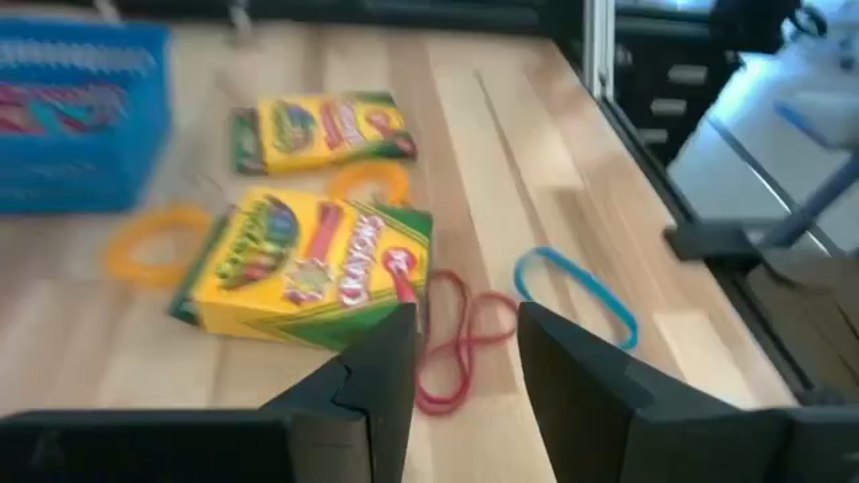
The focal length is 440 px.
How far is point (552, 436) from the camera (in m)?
0.09
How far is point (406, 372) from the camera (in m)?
0.08
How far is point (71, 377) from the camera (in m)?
0.18
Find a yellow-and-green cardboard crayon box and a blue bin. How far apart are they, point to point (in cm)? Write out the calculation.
Yellow-and-green cardboard crayon box: at (312, 263), depth: about 19.6 cm
Blue bin: at (70, 172), depth: about 20.2 cm
Offset across the image: about 12.3 cm
Depth offset = 20.2 - 19.6 = 0.6 cm
Total distance = sqrt(offset across the image^2 + depth offset^2) = sqrt(12.3^2 + 0.6^2) = 12.3 cm
